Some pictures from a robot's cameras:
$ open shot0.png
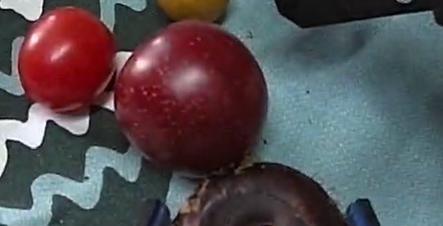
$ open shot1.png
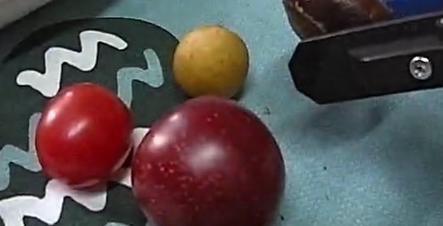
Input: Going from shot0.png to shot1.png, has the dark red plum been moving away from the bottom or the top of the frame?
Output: The top
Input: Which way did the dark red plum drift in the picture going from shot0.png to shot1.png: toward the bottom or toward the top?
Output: Toward the bottom
